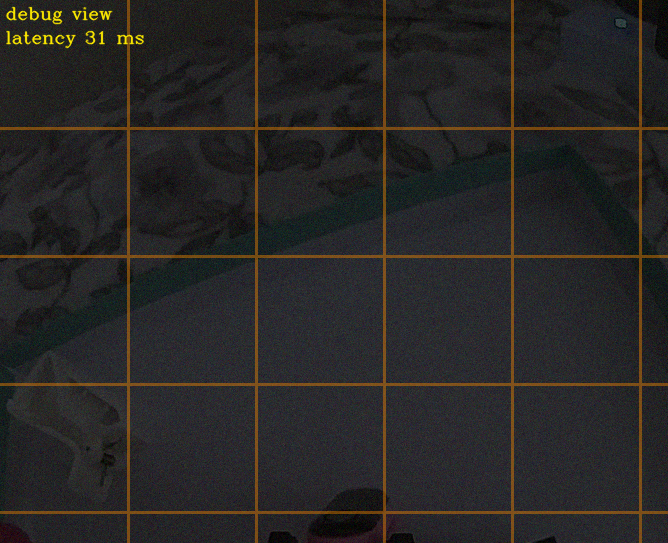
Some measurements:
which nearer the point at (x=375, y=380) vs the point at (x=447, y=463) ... The point at (x=447, y=463).
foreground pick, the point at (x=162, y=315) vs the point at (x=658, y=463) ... The point at (x=658, y=463).
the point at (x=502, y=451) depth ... 16.4 cm.
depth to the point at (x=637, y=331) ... 17.6 cm.
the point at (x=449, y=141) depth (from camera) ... 26.6 cm.
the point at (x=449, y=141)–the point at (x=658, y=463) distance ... 18.4 cm.
